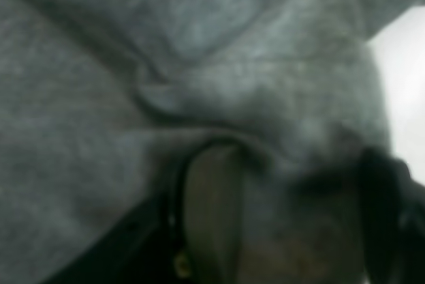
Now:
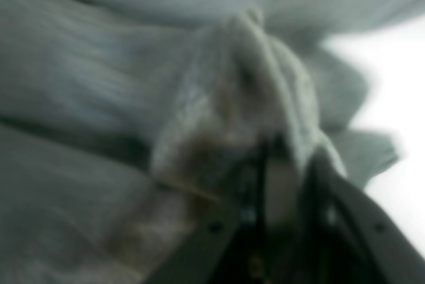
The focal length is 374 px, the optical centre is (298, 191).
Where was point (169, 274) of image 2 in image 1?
on the gripper
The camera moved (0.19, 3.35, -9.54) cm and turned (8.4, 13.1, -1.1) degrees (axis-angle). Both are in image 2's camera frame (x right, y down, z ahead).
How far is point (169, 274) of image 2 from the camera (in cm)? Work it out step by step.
Same point in image 1: it moves with the camera, so can't triangulate
Estimated depth ≈ 7.1 cm
